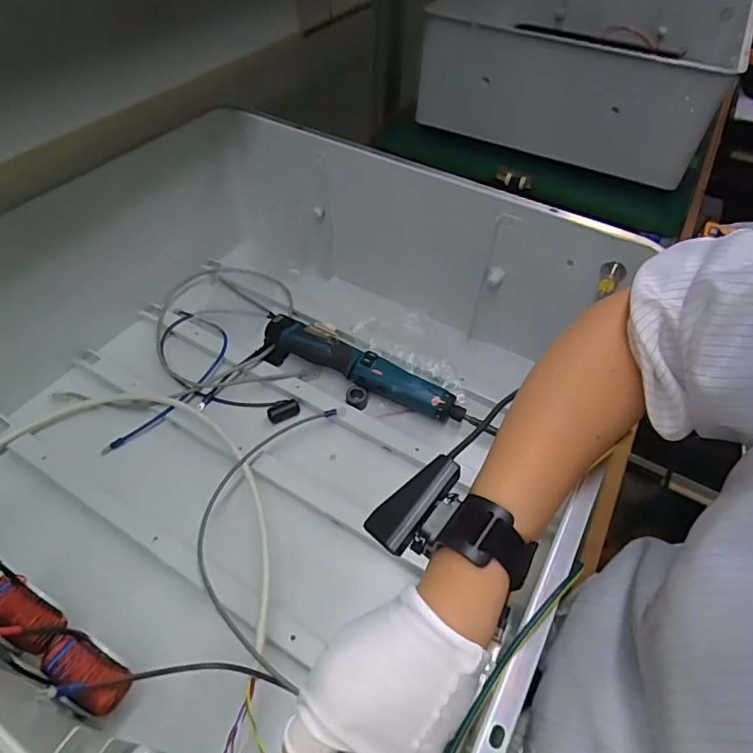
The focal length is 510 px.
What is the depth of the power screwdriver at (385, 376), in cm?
66.3
